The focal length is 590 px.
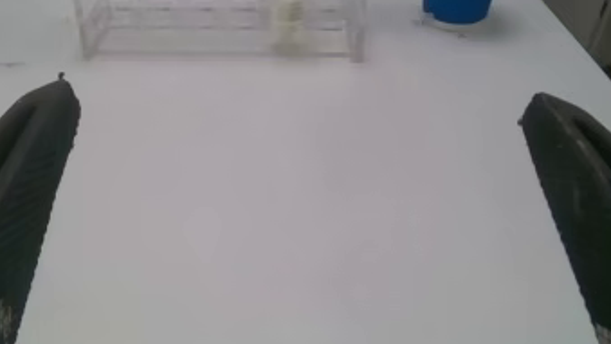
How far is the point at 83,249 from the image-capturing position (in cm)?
32.5

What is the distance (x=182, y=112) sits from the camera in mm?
425

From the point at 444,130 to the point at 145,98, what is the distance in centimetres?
22.2

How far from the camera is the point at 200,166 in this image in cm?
38.1

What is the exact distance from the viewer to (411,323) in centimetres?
30.3

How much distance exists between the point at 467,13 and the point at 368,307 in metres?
0.326

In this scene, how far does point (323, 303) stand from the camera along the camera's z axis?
12.14 inches

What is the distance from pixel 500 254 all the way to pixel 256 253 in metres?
0.135

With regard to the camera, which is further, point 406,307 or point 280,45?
point 280,45

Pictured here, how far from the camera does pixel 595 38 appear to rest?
1.625 m

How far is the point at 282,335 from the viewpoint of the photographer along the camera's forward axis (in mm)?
292

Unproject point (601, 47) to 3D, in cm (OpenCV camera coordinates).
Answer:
(81.3, -34.6, 167.2)

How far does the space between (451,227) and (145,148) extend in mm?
204

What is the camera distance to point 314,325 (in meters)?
0.298

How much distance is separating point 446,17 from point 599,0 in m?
1.250

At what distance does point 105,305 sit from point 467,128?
27.1 cm

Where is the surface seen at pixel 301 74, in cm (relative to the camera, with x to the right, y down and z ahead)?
(-0.4, -7.9, 47.1)

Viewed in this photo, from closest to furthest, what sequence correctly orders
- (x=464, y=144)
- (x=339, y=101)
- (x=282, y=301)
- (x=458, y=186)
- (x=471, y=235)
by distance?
(x=282, y=301)
(x=471, y=235)
(x=458, y=186)
(x=464, y=144)
(x=339, y=101)

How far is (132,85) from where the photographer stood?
44.9 centimetres

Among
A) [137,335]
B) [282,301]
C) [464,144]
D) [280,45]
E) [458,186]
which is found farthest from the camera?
[280,45]

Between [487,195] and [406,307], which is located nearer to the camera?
[406,307]

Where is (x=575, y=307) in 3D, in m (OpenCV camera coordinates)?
(0.137, 0.068, 0.317)

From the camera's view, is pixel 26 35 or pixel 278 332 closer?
pixel 278 332
